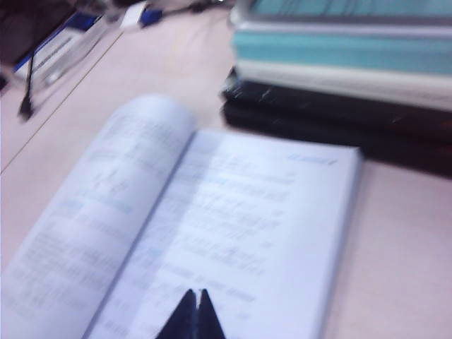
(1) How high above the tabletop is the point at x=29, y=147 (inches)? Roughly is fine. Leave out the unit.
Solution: 0
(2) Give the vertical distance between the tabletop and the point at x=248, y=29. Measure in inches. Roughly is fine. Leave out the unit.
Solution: 4
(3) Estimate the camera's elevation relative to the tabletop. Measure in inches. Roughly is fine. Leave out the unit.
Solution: 11
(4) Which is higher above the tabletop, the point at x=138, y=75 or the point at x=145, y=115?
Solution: point at x=145, y=115
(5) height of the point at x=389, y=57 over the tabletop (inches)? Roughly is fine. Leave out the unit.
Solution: 3
